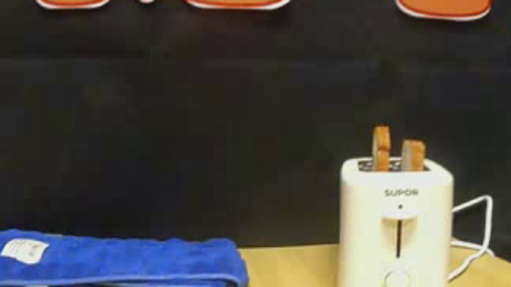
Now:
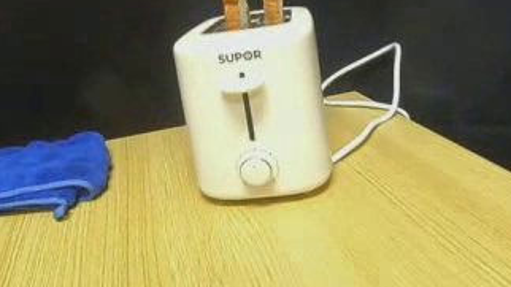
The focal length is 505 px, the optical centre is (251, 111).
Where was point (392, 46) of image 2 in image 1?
[484, 198]
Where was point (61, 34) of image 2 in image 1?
[217, 149]
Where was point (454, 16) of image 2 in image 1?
out of view
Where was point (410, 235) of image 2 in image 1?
out of view
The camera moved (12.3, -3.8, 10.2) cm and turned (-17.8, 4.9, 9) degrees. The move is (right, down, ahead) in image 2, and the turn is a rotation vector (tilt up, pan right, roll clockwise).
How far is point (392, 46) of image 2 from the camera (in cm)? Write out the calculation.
Match in image 1: (484, 198)
Lens distortion: too large to triangulate
Estimated depth ≈ 71.9 cm
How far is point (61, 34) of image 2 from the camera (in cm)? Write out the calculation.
Match in image 1: (217, 149)
Lens distortion: too large to triangulate
Estimated depth ≈ 60.0 cm
